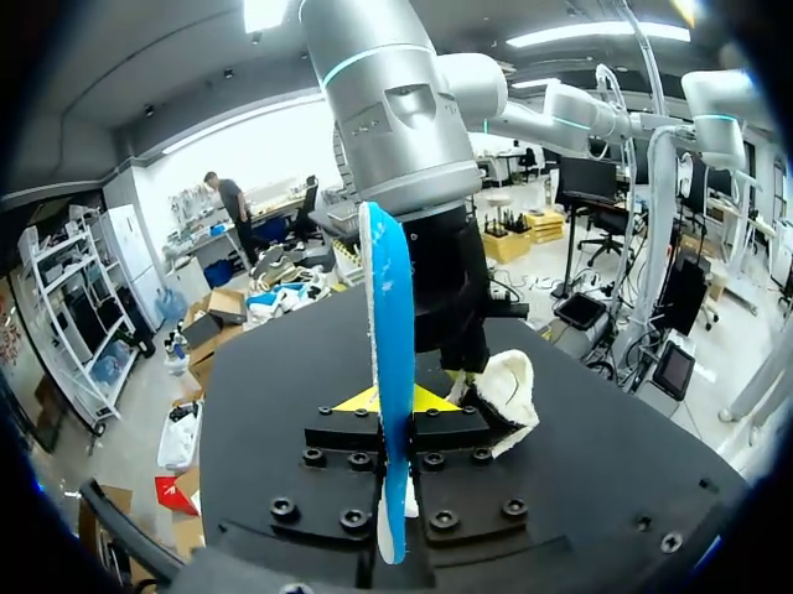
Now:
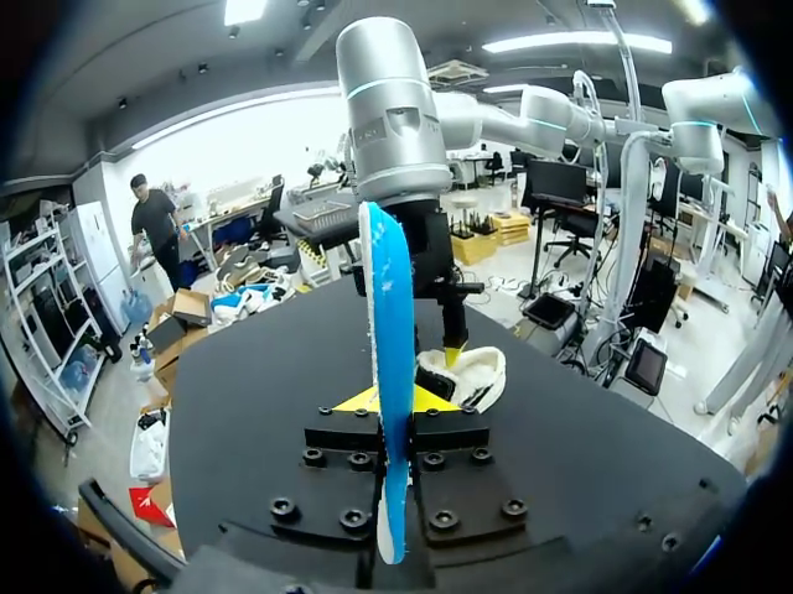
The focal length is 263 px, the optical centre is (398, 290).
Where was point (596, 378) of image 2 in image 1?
[624, 380]
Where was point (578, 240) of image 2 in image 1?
[611, 238]
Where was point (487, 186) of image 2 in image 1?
[521, 183]
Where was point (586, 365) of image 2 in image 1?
[616, 367]
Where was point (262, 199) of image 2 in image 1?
[296, 200]
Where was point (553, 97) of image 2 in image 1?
[575, 95]
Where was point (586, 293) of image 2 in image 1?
[618, 293]
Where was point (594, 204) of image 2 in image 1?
[624, 201]
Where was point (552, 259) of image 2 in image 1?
[585, 257]
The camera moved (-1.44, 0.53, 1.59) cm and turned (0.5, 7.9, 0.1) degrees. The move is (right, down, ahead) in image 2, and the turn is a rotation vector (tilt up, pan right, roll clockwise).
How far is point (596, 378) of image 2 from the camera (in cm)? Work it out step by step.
Match in image 1: (624, 380)
Lens distortion: too large to triangulate
Estimated depth ≈ 91.0 cm
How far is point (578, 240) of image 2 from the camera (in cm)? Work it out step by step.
Match in image 1: (611, 238)
Lens distortion: too large to triangulate
Estimated depth ≈ 216.6 cm
